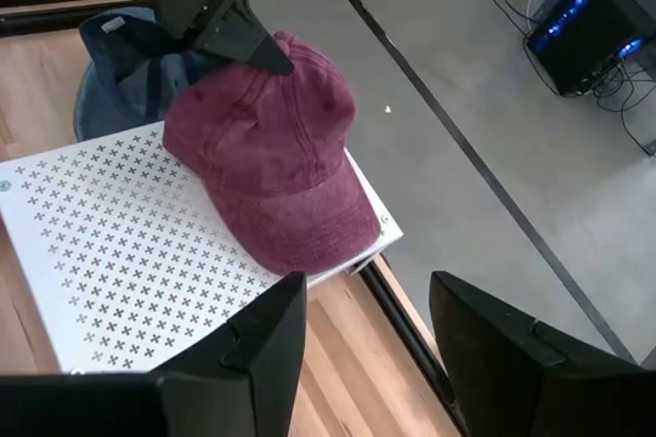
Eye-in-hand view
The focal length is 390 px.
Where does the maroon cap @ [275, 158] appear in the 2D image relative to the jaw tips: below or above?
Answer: above
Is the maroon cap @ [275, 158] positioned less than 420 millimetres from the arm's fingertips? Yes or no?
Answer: yes
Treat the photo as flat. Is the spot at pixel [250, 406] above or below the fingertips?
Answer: below
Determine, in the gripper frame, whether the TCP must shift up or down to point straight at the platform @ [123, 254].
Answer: down
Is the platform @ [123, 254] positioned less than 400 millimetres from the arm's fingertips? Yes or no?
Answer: yes
